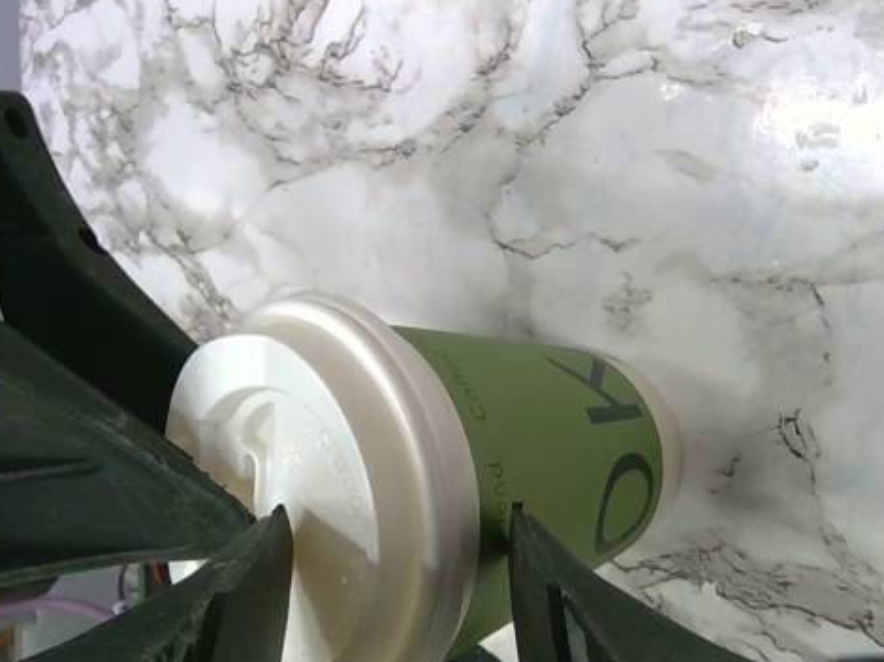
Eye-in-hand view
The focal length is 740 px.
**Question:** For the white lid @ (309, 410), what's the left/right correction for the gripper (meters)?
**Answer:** 0.017 meters left.

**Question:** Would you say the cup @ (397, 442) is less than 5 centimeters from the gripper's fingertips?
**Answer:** Yes.

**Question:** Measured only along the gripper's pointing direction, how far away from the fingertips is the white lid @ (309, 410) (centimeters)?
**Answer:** About 1.4 centimeters.

